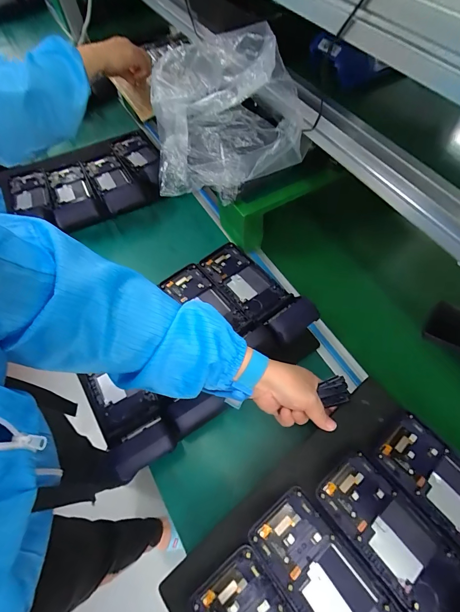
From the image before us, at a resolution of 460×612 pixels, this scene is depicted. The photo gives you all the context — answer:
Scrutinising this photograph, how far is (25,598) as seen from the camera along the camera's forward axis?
342 mm

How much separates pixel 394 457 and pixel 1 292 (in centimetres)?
43.6

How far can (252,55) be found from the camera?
396mm

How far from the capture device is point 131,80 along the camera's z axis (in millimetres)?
672

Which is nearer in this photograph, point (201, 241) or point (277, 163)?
point (277, 163)

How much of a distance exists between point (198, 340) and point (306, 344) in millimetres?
236

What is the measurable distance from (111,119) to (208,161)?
0.575 metres

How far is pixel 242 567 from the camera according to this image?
1.109 feet

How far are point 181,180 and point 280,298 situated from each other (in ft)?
0.813

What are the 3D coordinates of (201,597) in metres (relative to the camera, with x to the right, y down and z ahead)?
(-0.028, 0.293, 0.326)

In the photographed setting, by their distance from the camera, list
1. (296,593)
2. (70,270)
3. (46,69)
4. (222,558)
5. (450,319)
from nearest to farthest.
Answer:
(70,270) → (296,593) → (222,558) → (46,69) → (450,319)

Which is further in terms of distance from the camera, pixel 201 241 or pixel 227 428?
pixel 201 241

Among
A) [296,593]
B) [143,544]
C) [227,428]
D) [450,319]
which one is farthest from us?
[143,544]

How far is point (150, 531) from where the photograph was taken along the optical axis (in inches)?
37.60

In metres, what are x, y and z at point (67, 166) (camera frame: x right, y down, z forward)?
(-0.372, -0.321, 0.745)

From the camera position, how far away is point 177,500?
0.425 meters

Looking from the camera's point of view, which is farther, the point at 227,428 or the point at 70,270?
the point at 227,428

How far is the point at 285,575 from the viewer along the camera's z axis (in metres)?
0.326

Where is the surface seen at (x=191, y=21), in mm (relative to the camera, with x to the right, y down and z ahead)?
(-74, -549, 626)

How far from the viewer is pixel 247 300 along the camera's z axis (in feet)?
1.803

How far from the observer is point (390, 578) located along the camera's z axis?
324mm

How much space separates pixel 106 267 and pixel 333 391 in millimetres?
301

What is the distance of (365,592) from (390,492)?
9.7 cm
